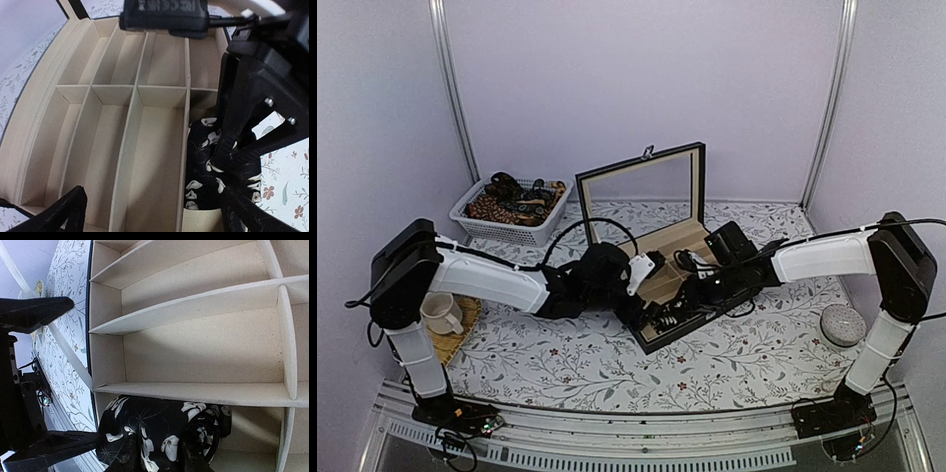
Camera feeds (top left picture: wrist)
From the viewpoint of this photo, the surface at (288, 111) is 0.068 meters away.
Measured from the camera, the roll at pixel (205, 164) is 0.112 meters away.
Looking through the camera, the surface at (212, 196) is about 0.102 meters away.
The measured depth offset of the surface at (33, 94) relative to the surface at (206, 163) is 0.073 meters.
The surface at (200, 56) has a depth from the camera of 0.258 meters.
